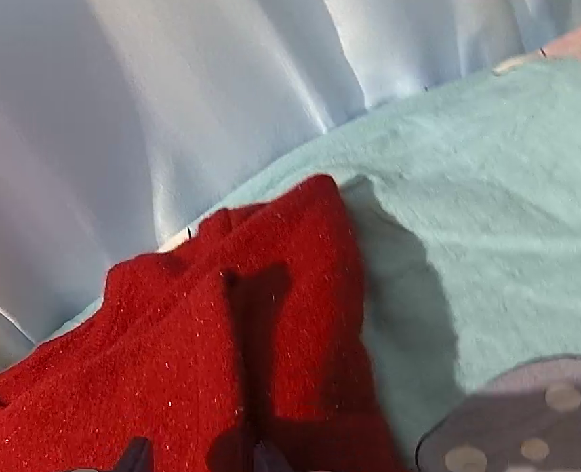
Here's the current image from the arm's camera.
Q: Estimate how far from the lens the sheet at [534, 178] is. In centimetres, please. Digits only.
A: 23.4
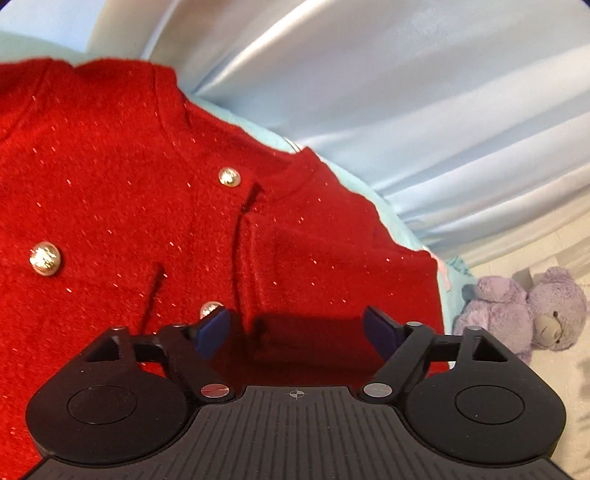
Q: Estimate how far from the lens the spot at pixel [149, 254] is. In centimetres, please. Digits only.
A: 12.7
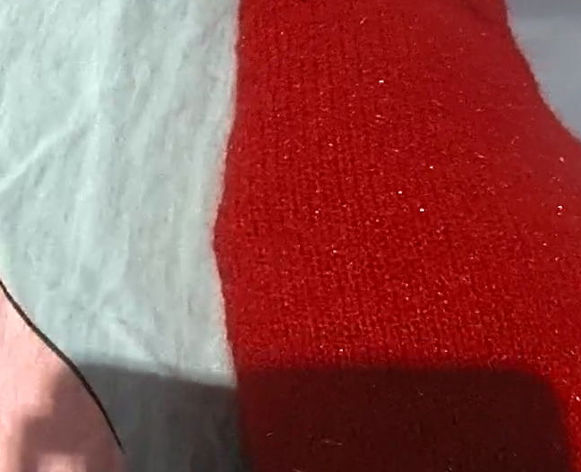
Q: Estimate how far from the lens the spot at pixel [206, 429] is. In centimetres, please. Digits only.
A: 14.7
